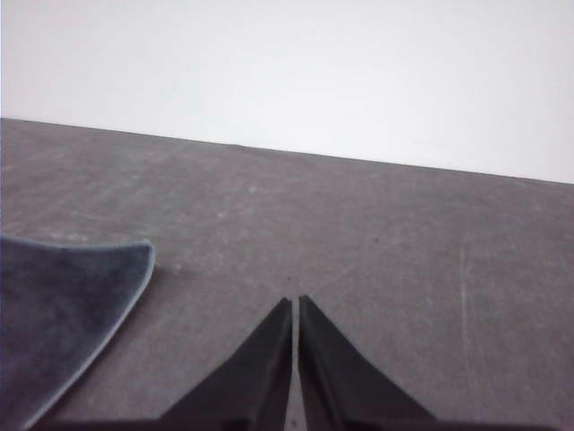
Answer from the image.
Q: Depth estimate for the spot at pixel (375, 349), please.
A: 12.3 in
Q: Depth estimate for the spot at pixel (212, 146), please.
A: 28.6 in
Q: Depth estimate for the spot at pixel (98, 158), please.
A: 24.8 in
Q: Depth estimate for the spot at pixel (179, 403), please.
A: 2.8 in
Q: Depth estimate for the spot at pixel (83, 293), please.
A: 13.6 in
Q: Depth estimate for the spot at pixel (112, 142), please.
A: 27.9 in
